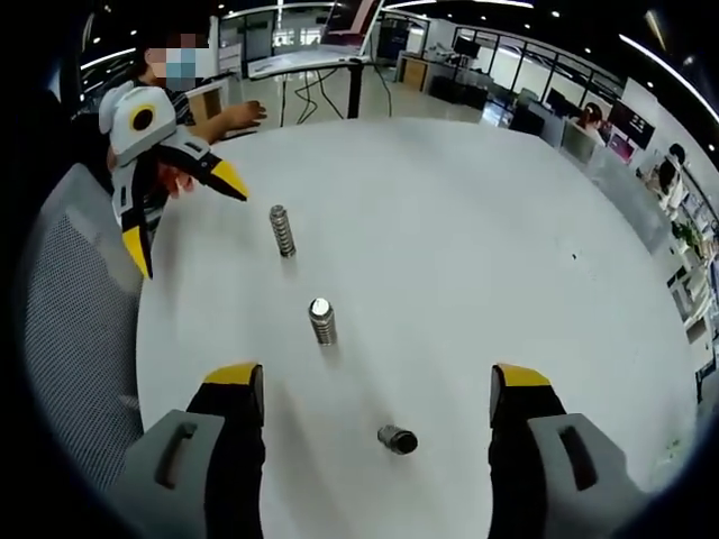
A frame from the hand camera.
Question: If you measured straight from point (278, 404) to point (407, 219) with a ruler, what would you get? A rough figure will do.
Answer: approx. 23 cm

Question: I need to know if point (407, 219) is closer than 60 cm to the camera.
Answer: yes

Question: Taking depth into account, what's the distance between point (345, 195) and point (311, 192)? A rough figure will do.
Answer: approx. 4 cm

Question: I'd like to know the distance between point (456, 208) and point (545, 189). A rough figure will do.
Answer: approx. 30 cm

